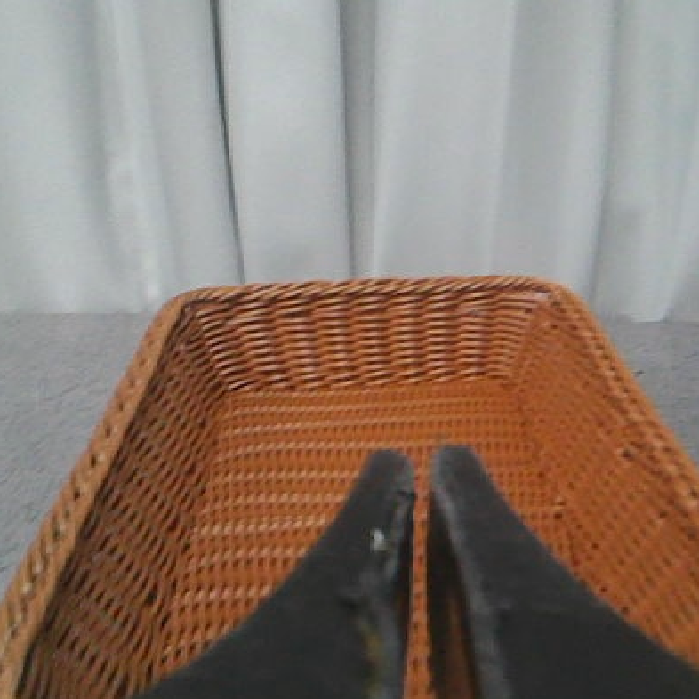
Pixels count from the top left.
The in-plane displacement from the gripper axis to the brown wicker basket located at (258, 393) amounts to 8.8 centimeters to the left and 15.7 centimeters down.
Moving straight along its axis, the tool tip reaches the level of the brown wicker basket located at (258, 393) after 36.5 centimeters.
